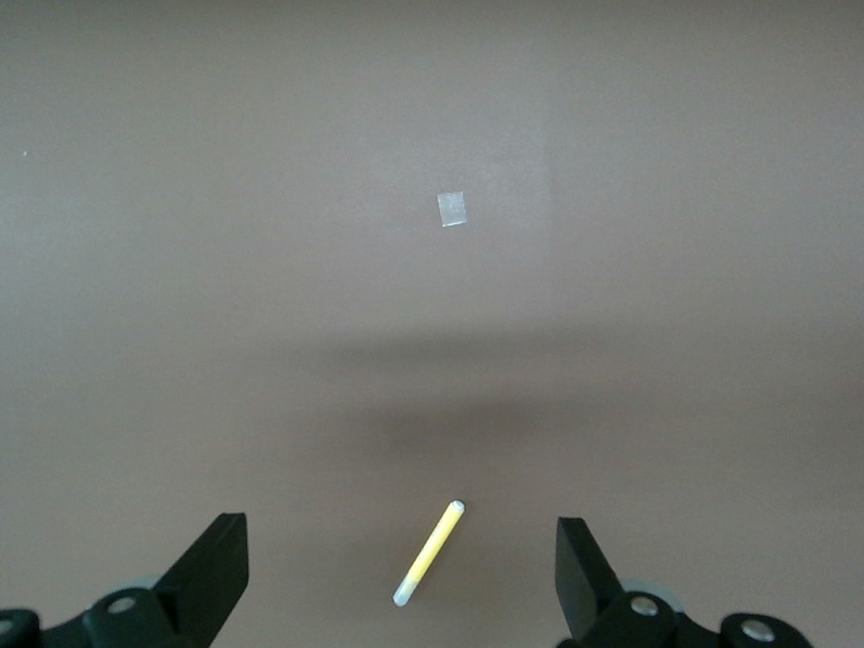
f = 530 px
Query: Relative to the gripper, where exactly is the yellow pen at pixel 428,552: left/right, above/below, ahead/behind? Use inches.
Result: 0.1 right, 8.0 down and 14.4 forward
